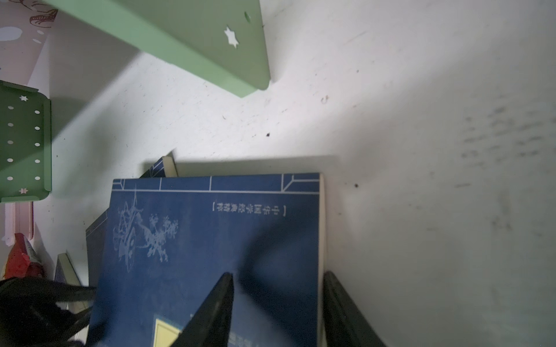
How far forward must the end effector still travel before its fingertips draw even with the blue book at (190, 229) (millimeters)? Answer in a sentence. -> The fingertips would draw even with the blue book at (190, 229) after a forward move of 31 mm.
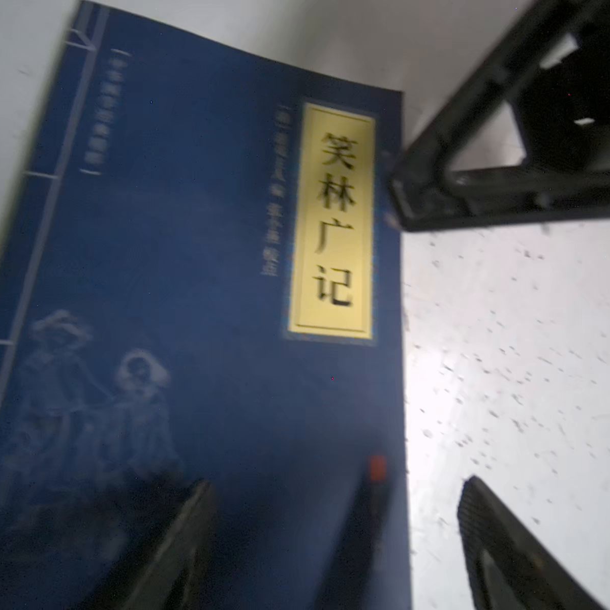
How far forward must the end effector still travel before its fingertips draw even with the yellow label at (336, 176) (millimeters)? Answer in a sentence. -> The fingertips would draw even with the yellow label at (336, 176) after a forward move of 83 mm.
